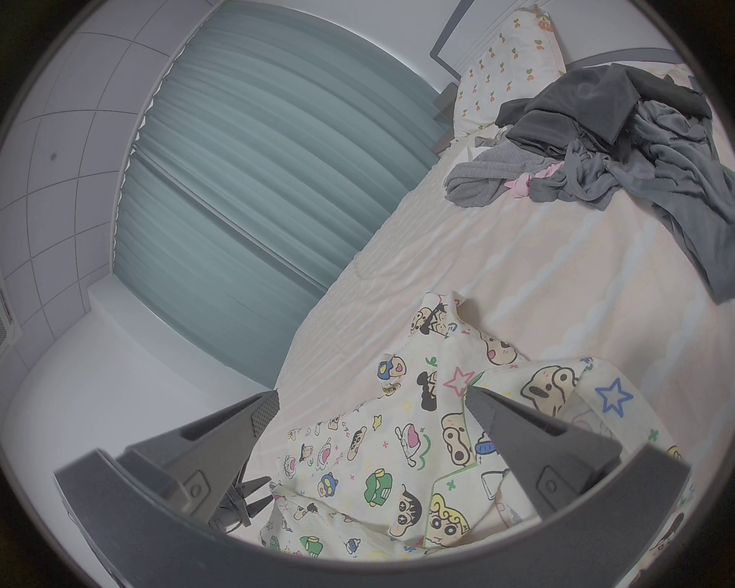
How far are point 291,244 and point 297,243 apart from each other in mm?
51

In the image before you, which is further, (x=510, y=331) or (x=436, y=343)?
(x=436, y=343)

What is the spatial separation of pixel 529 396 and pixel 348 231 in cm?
140.7

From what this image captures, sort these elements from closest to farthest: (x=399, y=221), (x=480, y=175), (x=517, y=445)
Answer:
(x=517, y=445), (x=480, y=175), (x=399, y=221)

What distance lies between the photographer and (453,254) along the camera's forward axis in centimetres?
34.2

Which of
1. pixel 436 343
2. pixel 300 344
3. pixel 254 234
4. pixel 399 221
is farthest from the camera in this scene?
pixel 254 234

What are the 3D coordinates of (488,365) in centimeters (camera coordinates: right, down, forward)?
(10.6, 6.3, 15.1)

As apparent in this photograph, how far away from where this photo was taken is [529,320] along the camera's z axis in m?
0.161

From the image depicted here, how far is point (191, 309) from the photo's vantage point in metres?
1.581

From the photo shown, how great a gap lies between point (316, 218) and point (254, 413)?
1433 millimetres

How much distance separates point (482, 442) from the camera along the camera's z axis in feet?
0.349

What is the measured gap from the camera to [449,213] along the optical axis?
457 mm

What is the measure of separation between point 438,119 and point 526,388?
1664 millimetres

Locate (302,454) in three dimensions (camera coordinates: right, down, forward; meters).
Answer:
(-0.139, 0.348, 0.345)

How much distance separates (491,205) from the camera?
0.321m

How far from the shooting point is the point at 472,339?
161mm

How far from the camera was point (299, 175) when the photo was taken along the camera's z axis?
119.6 cm

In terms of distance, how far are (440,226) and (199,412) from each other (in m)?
2.595

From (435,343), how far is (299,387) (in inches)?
23.45

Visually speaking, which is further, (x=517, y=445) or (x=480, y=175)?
(x=480, y=175)

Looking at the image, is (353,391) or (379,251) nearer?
(353,391)

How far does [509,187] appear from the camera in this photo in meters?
0.289

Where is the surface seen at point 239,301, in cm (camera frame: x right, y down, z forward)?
(-115.3, 6.2, 160.8)
